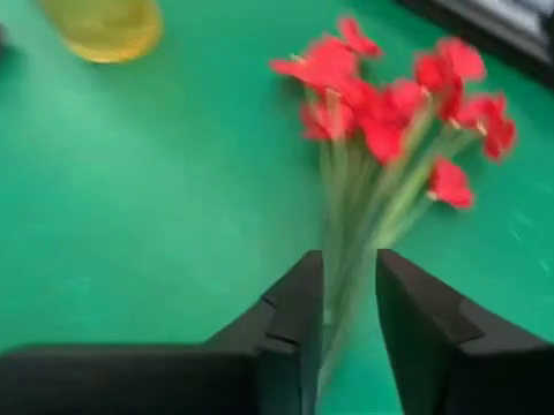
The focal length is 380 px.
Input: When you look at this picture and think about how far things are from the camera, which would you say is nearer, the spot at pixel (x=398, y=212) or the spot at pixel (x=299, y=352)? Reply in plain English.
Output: The spot at pixel (x=299, y=352) is closest.
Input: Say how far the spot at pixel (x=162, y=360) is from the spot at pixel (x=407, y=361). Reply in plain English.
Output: Roughly 6.4 cm.
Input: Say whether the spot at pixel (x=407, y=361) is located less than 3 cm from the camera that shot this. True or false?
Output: false
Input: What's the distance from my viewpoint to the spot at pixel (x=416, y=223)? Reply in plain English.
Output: Looks like 19.8 cm.
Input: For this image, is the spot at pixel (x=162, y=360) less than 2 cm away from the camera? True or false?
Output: false
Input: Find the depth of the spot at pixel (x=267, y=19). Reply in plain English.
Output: Depth: 25.9 cm.
